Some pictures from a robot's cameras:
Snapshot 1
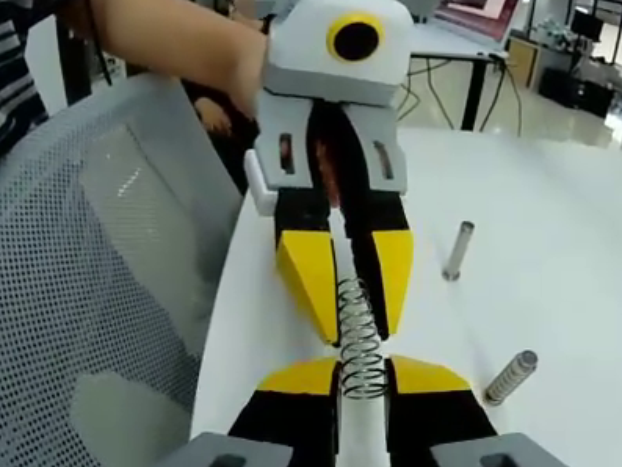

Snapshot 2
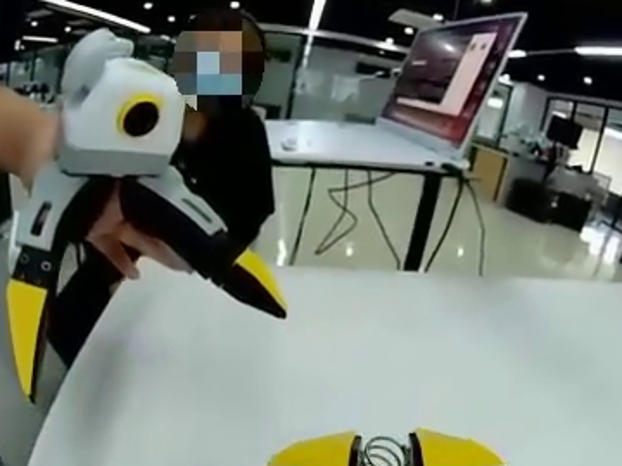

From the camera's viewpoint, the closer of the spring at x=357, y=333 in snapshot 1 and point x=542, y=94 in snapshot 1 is the spring at x=357, y=333 in snapshot 1.
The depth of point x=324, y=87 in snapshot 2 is 499.8 centimeters.
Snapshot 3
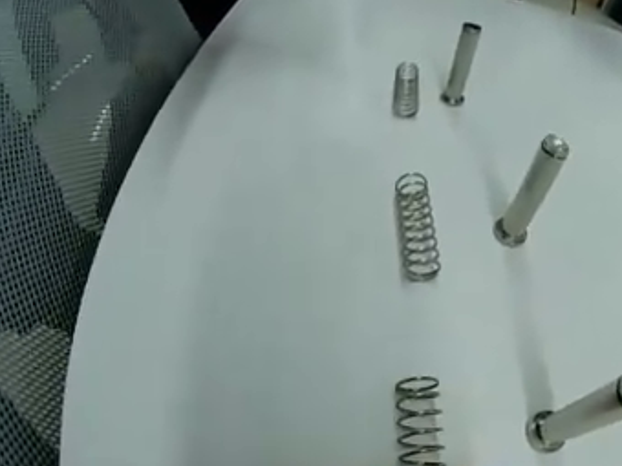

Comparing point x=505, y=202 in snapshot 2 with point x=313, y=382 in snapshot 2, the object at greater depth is point x=505, y=202 in snapshot 2.
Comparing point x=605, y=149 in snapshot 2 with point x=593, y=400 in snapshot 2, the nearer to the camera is point x=593, y=400 in snapshot 2.
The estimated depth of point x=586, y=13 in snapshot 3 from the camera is 277.4 centimeters.
